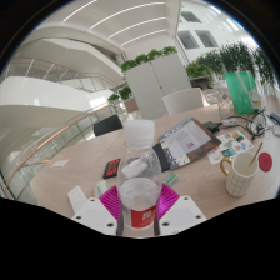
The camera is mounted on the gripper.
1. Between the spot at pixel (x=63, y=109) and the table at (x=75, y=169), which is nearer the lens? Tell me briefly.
The table at (x=75, y=169), it seems.
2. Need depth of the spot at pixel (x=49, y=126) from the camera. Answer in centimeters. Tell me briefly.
I'd estimate 201 centimeters.
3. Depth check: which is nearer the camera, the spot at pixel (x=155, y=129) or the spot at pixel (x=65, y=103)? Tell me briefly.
That would be the spot at pixel (x=155, y=129).
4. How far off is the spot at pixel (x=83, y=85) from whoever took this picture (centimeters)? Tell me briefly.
Its depth is about 357 centimeters.
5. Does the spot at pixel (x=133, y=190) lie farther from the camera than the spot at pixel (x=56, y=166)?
Nope.
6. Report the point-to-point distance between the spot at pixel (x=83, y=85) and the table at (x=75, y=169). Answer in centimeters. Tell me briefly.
They're about 422 centimeters apart.
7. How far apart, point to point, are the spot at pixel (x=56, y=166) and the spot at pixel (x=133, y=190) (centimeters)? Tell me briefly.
I'd say 119 centimeters.
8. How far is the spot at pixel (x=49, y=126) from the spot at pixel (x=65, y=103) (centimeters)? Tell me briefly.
97 centimeters or so.
